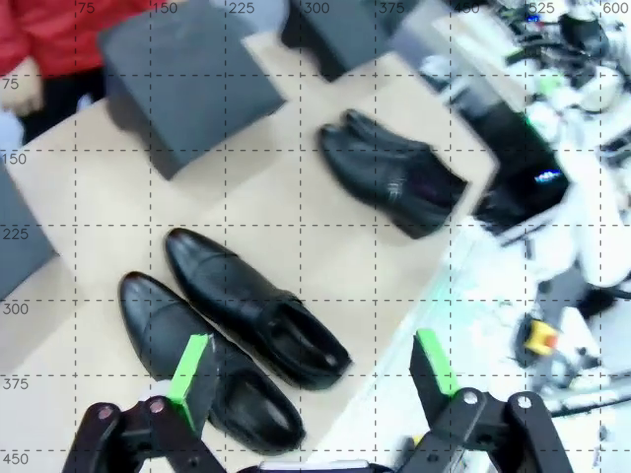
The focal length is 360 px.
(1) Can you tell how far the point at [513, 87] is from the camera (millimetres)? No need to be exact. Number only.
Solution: 1499
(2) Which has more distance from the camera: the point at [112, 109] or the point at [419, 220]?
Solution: point at [419, 220]
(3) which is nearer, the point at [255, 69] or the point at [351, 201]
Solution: point at [255, 69]
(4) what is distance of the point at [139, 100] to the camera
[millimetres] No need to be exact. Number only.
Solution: 395
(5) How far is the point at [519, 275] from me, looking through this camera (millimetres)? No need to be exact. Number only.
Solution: 755
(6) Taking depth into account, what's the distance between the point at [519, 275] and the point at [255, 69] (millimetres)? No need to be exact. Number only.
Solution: 718
